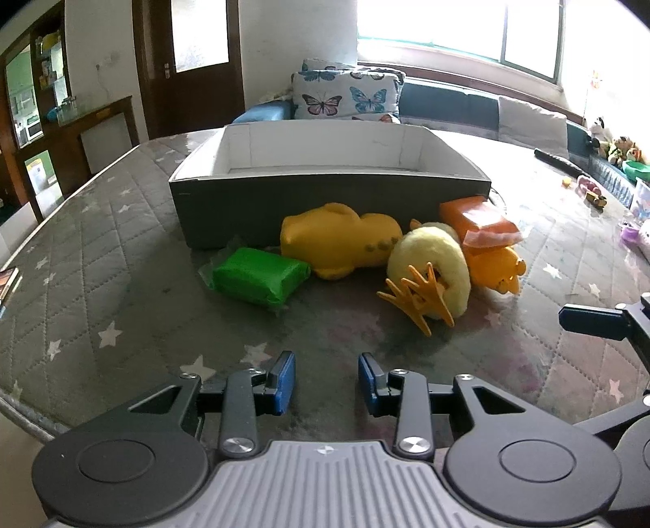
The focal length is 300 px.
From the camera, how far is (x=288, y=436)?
0.481 ft

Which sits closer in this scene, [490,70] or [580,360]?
[580,360]

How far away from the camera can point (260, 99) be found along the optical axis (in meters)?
1.752

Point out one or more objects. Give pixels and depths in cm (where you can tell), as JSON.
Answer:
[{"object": "green wrapped block", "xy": [257, 276], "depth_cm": 19.5}, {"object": "smooth yellow animal-shaped toy", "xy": [341, 240], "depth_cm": 21.1}, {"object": "fuzzy pale-yellow ring", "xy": [430, 264]}, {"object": "glossy orange packet", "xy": [479, 226], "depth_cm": 19.2}, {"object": "table", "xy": [101, 260], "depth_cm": 25.7}, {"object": "open box", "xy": [252, 202], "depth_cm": 22.7}]

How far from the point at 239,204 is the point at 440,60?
2.653 metres

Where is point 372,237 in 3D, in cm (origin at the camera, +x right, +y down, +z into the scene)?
(3.2, -3.4, 21.0)

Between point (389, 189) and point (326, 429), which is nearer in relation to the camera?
point (326, 429)

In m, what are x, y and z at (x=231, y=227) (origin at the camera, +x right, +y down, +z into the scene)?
(-0.082, -0.050, 0.244)

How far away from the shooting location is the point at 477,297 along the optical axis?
221 mm

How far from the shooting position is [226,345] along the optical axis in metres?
0.189

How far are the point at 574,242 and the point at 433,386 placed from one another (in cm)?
34.9

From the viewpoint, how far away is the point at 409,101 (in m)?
1.583

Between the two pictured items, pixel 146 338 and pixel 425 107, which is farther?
pixel 425 107

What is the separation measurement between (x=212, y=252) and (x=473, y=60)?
9.130 ft

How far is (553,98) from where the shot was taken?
178.6 cm

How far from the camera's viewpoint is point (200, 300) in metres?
0.218

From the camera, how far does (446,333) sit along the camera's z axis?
19.6 cm

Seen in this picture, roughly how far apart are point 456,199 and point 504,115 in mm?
1960
